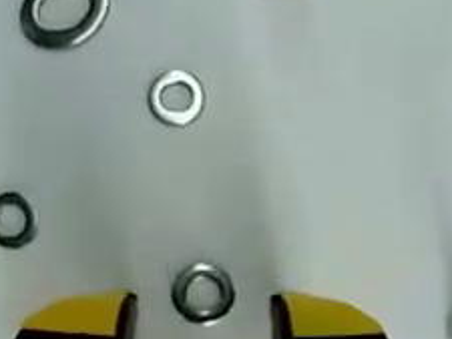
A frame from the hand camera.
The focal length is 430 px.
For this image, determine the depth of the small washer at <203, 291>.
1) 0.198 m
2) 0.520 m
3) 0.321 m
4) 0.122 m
4

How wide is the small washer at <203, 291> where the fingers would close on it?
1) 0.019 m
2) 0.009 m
1

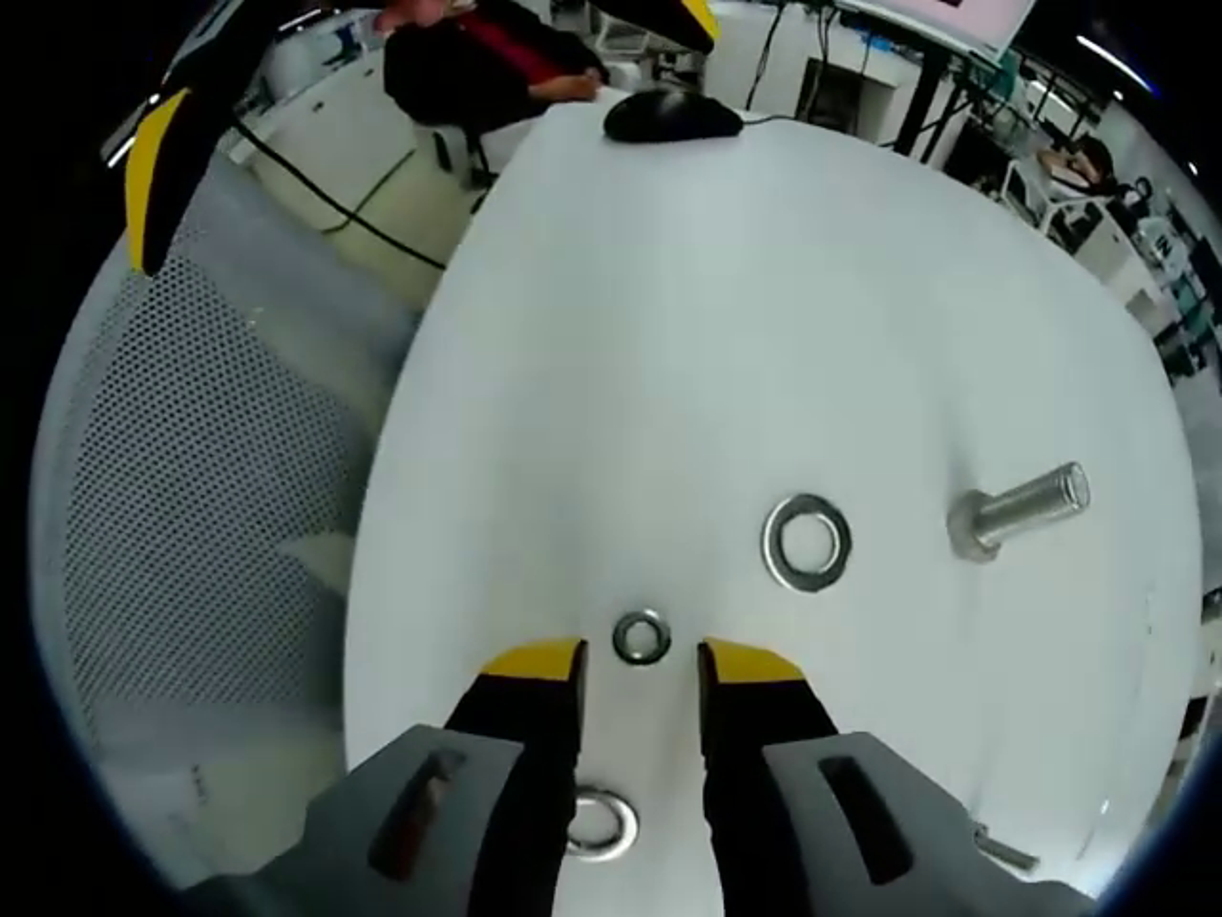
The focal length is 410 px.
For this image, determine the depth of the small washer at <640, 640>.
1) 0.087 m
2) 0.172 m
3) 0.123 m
3

